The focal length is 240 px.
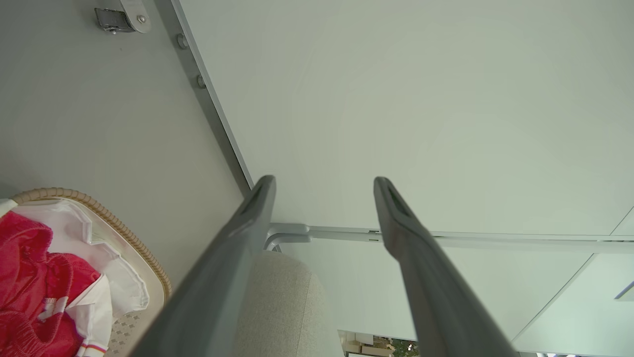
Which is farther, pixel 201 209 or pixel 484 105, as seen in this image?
pixel 201 209

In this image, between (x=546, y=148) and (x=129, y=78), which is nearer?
(x=129, y=78)

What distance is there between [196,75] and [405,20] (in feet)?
1.843

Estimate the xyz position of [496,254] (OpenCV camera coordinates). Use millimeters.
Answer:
(622, 297, 818)

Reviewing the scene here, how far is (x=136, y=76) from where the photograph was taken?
49.8 cm

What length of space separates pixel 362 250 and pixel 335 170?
0.417m

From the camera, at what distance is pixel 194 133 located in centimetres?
67.0

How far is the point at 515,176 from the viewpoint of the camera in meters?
0.618

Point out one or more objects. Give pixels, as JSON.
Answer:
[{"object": "clothing", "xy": [30, 268]}]

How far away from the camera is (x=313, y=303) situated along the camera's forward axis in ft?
1.975

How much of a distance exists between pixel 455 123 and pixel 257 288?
2.036 ft

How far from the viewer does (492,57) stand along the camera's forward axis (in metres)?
0.463

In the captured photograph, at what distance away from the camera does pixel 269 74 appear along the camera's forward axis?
22.68 inches

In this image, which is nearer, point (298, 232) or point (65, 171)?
point (65, 171)

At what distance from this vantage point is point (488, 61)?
470mm

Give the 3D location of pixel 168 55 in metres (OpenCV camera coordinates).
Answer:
(-0.370, -0.281, 0.579)

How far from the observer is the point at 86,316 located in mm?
292

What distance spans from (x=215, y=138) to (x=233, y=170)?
0.461 ft
